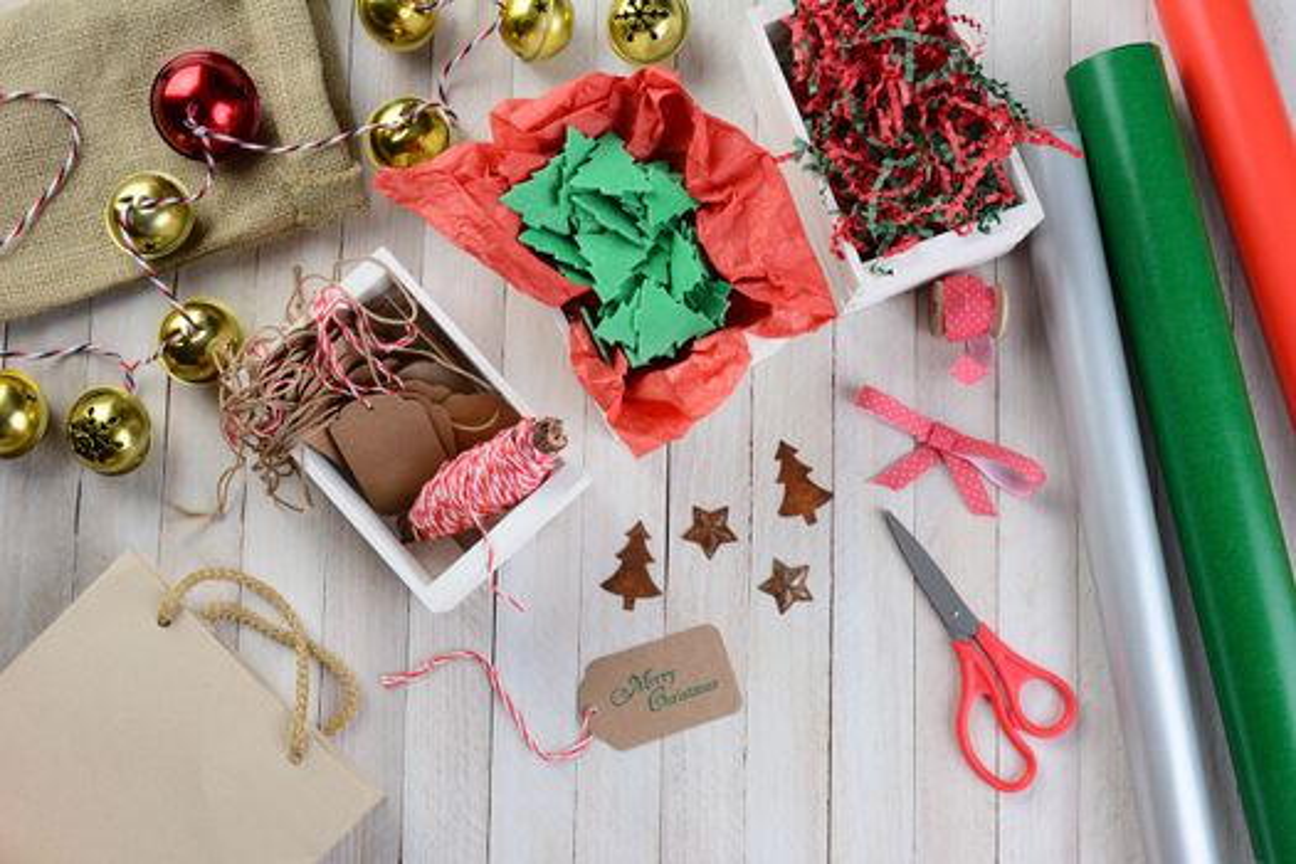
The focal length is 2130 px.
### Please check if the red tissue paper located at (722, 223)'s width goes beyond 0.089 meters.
Yes

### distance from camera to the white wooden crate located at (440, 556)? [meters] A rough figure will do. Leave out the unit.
1.2

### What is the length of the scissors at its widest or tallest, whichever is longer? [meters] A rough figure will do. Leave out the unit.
0.2

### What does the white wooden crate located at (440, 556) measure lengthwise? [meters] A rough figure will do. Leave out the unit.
0.2

